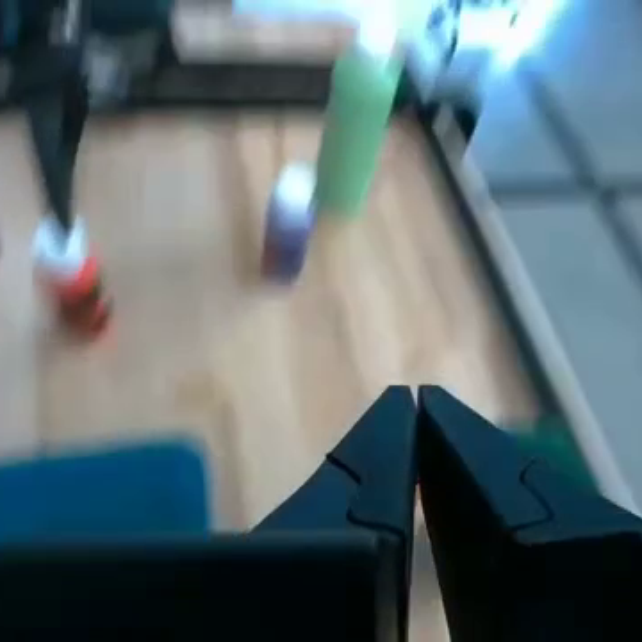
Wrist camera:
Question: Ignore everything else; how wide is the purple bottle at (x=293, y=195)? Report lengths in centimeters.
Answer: 3.3 centimeters

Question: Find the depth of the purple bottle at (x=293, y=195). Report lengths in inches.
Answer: 15.6 inches

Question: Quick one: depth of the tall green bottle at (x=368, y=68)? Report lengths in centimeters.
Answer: 41.7 centimeters

